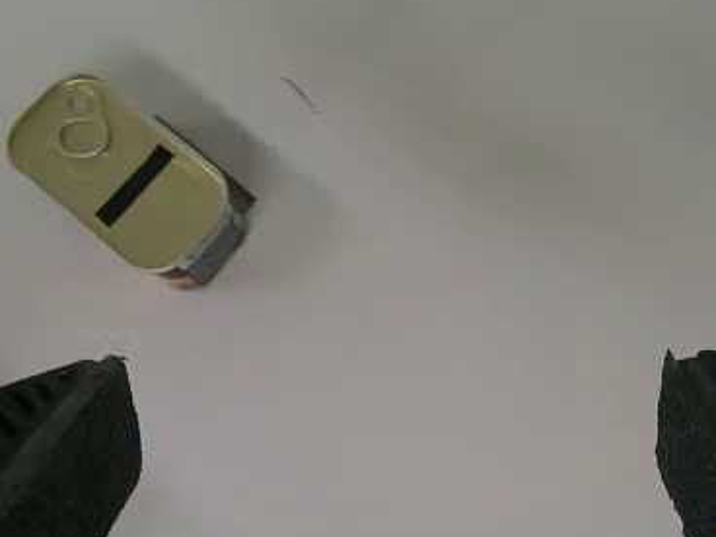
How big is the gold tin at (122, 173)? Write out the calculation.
Physical size ~ 10.7 cm
Endpoints: (36, 101), (226, 259)
Size in the image = sqrt((226 - 36)**2 + (259 - 101)**2) = 247 px
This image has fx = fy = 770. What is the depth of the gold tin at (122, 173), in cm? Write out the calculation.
Distance = focal length * physical size / size in the image = 770 * 10.7 / 247 = 33.4 cm
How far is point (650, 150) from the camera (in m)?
0.393
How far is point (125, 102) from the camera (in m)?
0.339
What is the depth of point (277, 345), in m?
0.371
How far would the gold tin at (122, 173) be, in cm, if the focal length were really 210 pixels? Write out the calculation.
Distance = focal length * physical size / size in the image = 210 * 10.7 / 247 = 9.1 cm
